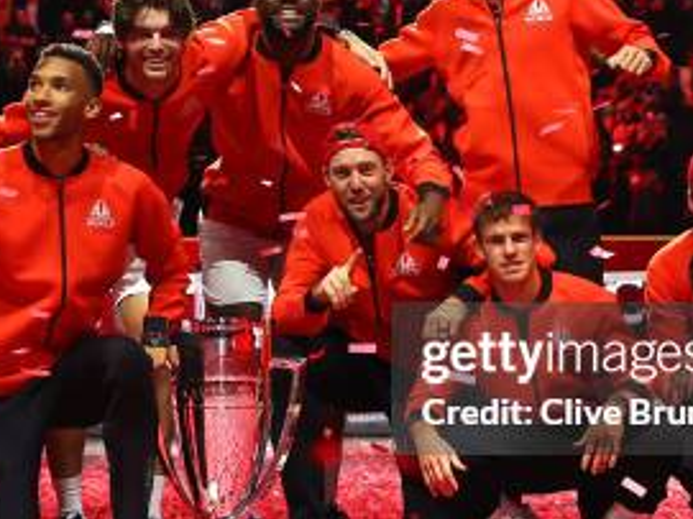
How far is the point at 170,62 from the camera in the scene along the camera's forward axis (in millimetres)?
6753

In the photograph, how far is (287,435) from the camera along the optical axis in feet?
22.1

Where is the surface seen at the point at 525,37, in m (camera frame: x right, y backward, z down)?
(0.56, -7.11, -0.69)

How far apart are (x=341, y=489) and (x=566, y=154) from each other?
2.25m

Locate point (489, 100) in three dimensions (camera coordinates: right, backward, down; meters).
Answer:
(0.45, -7.10, -0.49)

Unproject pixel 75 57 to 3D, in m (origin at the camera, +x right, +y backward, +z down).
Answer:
(-0.75, -6.24, -0.56)

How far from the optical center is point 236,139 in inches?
281

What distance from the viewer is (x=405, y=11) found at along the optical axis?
19196 millimetres

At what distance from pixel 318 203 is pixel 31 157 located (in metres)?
0.96

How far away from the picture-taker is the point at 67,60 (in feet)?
20.5

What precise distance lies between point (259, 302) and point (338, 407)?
41 cm

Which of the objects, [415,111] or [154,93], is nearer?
[154,93]

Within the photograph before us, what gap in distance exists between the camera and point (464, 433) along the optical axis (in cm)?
661

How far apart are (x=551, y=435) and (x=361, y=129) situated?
116cm

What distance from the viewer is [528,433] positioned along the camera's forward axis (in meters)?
6.57

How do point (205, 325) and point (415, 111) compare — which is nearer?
point (205, 325)

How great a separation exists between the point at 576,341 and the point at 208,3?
1308cm

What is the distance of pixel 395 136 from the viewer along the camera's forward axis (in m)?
7.04

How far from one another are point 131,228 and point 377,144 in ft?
3.21

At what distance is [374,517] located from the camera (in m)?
7.87
